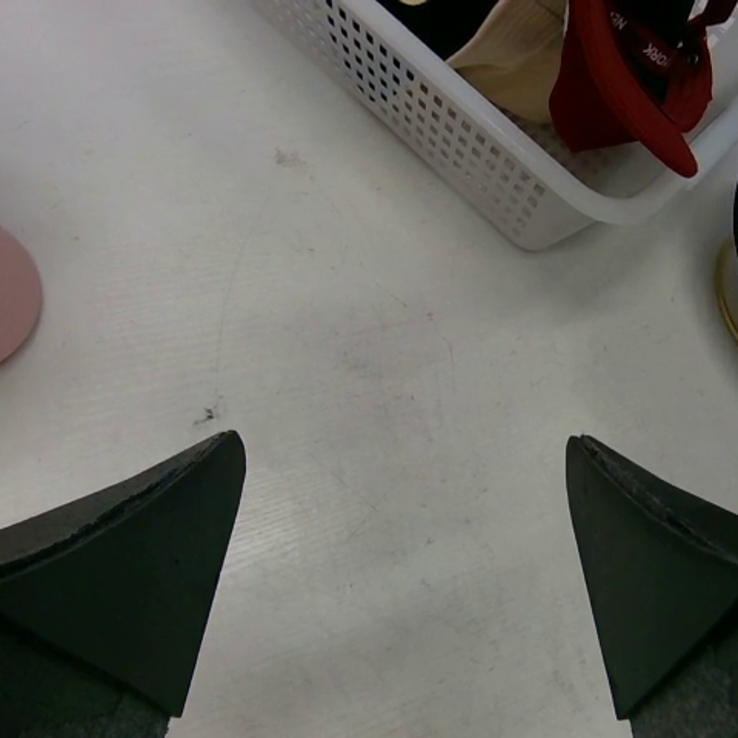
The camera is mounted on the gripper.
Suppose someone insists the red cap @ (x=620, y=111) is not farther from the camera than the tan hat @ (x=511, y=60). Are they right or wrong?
right
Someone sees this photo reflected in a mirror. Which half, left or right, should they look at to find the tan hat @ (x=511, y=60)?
left
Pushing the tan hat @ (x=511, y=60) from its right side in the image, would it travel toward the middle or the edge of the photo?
the middle
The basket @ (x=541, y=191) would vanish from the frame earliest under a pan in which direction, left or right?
left
